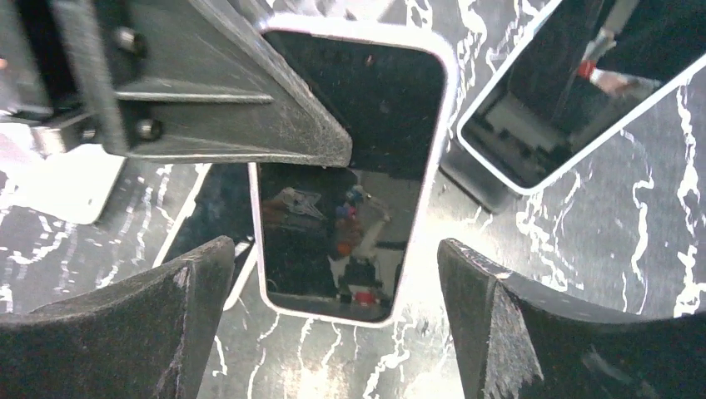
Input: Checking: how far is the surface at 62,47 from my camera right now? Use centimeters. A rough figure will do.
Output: Its depth is about 11cm.
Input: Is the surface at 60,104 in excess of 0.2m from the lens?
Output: No.
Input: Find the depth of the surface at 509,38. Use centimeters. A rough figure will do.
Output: 35cm.
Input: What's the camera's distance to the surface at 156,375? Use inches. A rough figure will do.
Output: Depth: 4in.
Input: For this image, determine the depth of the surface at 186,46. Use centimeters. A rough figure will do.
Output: Somewhere near 11cm.
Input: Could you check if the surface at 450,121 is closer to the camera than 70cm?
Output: Yes.
